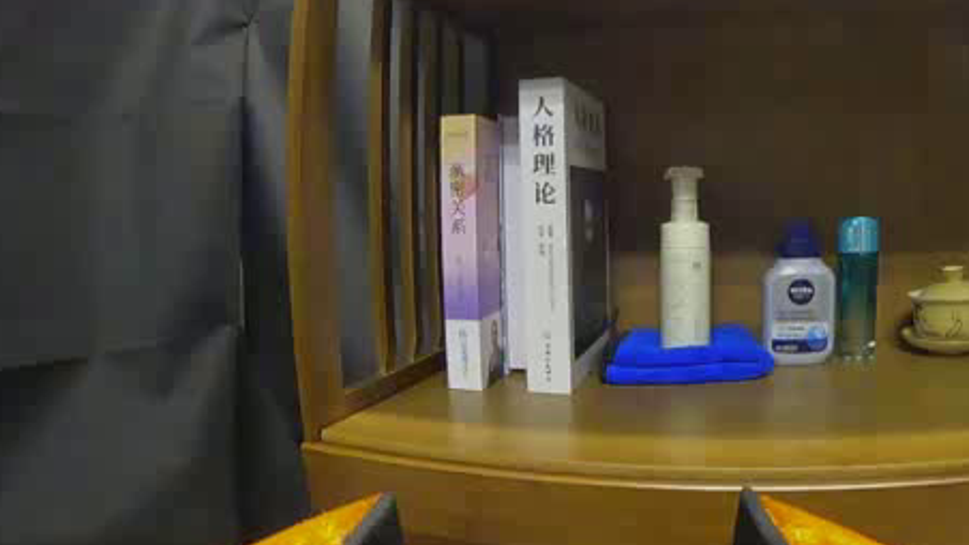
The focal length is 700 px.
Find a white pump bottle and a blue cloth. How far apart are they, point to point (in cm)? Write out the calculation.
White pump bottle: pixel (687, 234), depth ≈ 60.5 cm
Blue cloth: pixel (734, 357), depth ≈ 54.5 cm
Gap across the image ≈ 11.6 cm
Depth gap = 60.5 − 54.5 = 6.0 cm
Straight-line distance = √(gap across the image² + depth gap²) = √(11.6² + 6.0²) = 13.1 cm
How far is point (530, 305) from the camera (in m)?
0.534
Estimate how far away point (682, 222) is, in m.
0.612
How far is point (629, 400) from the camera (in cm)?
50.7
